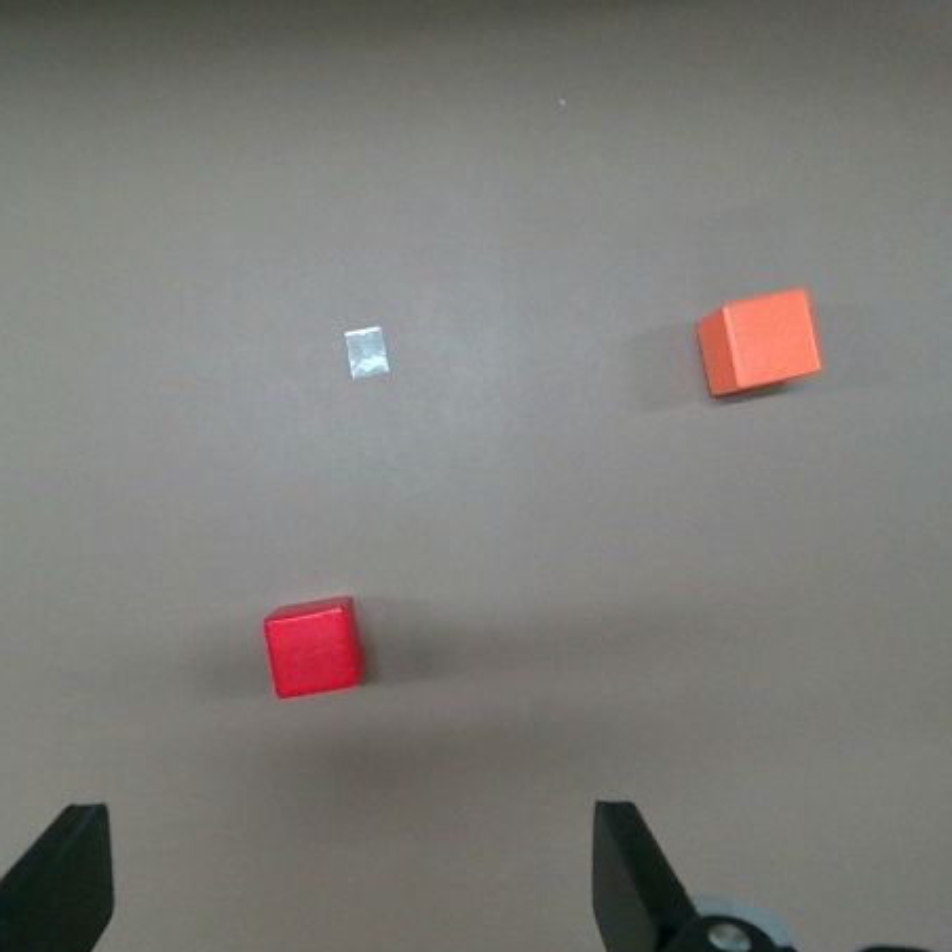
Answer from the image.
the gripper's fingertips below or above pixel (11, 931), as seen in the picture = above
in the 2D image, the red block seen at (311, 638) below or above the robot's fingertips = above
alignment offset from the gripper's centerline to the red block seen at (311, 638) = left by 45 millimeters, down by 40 millimeters
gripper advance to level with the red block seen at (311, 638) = 312 millimeters
